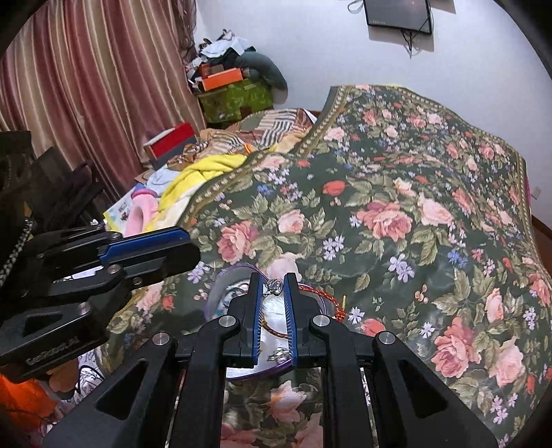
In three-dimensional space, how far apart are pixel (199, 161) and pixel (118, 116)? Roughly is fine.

About 134 centimeters.

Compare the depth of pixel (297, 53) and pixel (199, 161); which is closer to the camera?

Pixel (199, 161).

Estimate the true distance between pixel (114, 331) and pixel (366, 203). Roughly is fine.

About 36 centimeters.

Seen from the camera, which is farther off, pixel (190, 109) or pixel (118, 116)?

Pixel (190, 109).

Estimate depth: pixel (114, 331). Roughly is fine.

About 21 centimeters.

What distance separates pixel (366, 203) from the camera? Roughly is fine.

About 22 centimeters.

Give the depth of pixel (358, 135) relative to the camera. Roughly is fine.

About 47 centimeters.

